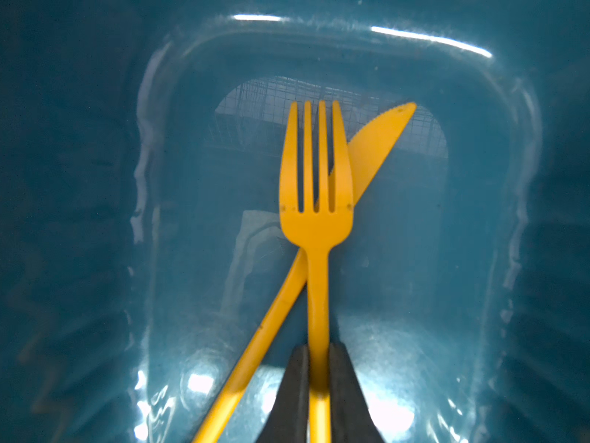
**Question:** Tell me the distance between the camera and the knife at pixel column 372, row 153.
[1] 4.4cm [2] 8.3cm [3] 2.3cm [4] 1.2cm
**Answer:** 2

**Question:** Depth to the fork at pixel column 316, row 214, please.
[1] 7.8cm [2] 3.9cm
**Answer:** 1

**Question:** I want to know how far the knife at pixel column 372, row 153 is from the spot at column 282, row 326.
[1] 4.2cm [2] 6.8cm
**Answer:** 2

**Question:** How much depth separates the spot at column 588, row 328 from the spot at column 376, row 346?
[1] 2.1cm [2] 5.6cm [3] 1.3cm [4] 3.4cm
**Answer:** 4

**Question:** Judging from the image, how far is the fork at pixel column 316, row 214 from the spot at column 376, row 346?
[1] 5.5cm [2] 3.0cm
**Answer:** 1

**Question:** Give an estimate of the distance between the spot at column 588, row 328 and the spot at column 571, row 389.
**Answer:** 1.7cm

